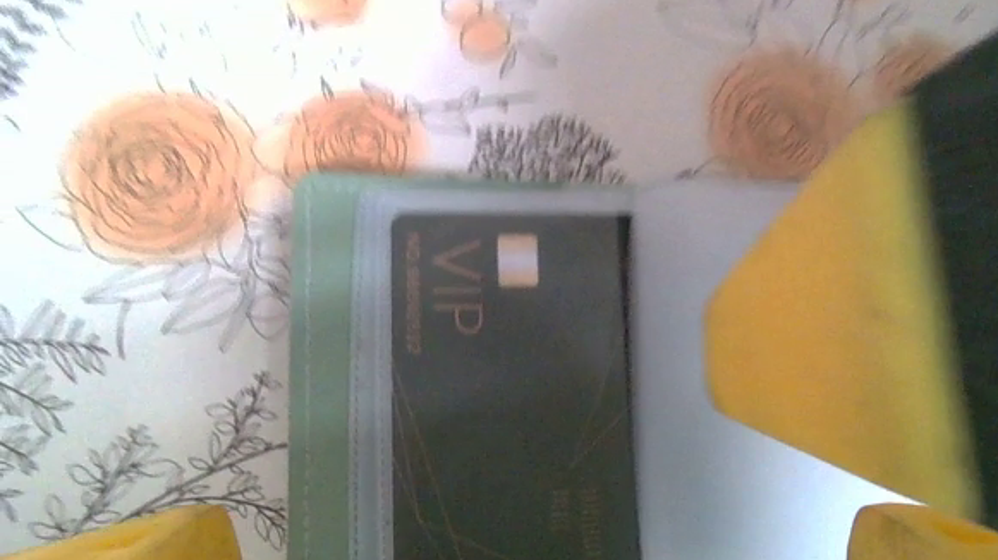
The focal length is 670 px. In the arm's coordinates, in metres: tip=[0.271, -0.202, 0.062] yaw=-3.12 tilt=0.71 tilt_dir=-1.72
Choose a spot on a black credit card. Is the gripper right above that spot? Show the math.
Black credit card: pixel (517, 423)
Where the gripper would land: (538, 509)
Gap right in the picture ≈ -0.004 m
Gap up in the picture ≈ 0.016 m
Picture right, in the arm's axes = (cos(yaw), sin(yaw)) = (cos(-3.12), sin(-3.12)) = (-1.000, -0.022)
Picture up, in the arm's axes = (-sin(yaw), cos(yaw)) = (0.022, -1.000)
Move = gap right × picture right + gap up × picture up = -0.004 × (-1.000, -0.022) + 0.016 × (0.022, -1.000) = (0.004, -0.016) m
Target = tip + move = (0.271, -0.202) + (0.004, -0.016) = (0.275, -0.218) m
Distance to move = √(0.004² + (-0.016)²) = 0.016 m
Lined up (within 0.02 m)? 0.016 < 0.02, so yes
